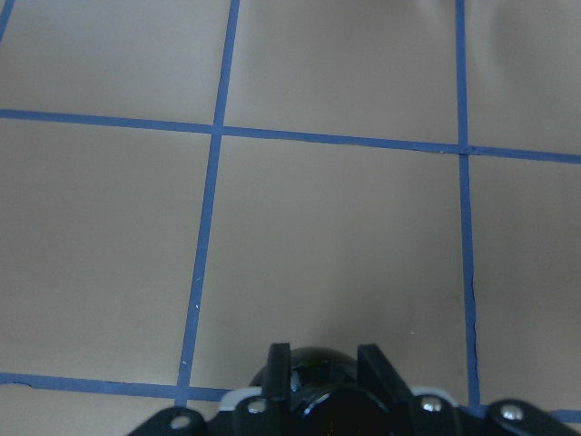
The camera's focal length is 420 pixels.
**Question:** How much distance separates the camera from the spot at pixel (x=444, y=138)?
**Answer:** 421 millimeters

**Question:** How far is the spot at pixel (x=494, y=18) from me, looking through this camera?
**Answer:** 465 millimeters

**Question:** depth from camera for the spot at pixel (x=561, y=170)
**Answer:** 416 millimeters

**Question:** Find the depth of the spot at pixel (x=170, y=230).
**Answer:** 384 millimeters

